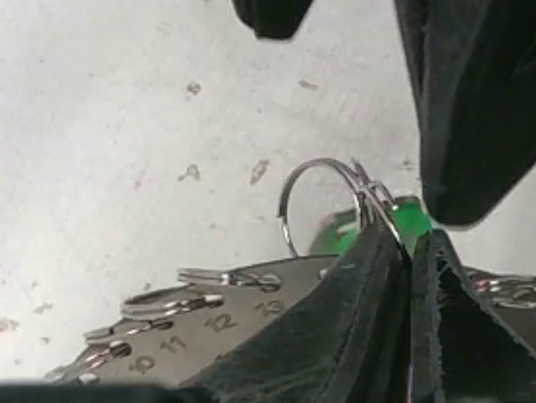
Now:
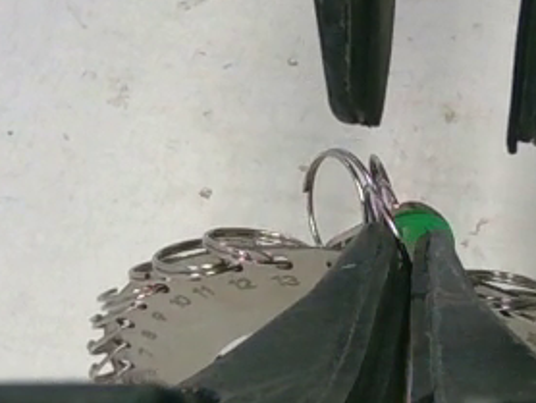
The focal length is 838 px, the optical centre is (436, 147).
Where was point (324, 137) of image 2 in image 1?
[332, 56]
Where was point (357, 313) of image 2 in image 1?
on the gripper
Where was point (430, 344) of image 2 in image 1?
on the gripper
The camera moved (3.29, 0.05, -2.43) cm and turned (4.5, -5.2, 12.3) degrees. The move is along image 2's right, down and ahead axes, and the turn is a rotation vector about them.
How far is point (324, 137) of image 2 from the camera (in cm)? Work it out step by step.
Match in image 1: (332, 56)
Lens distortion: small
With the camera's turn undone = (332, 56) rotated by (-4.5, 5.2, -12.3) degrees = (399, 138)
Disparity in x = 399 - 324 = 75 px
Pixels from centre = 399 - 436 = -37 px
Depth = (focal length * move right - pixels from centre * move ahead) / disparity = (838 * 3.29 - (-37) * (-2.43)) / 75 = (2757.02 - 89.91) / 75 = 2667.11 / 75 = 35.6 cm
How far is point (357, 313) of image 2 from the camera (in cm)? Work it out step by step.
Match in image 1: it moves with the camera, so can't triangulate
Depth ≈ 10.0 cm
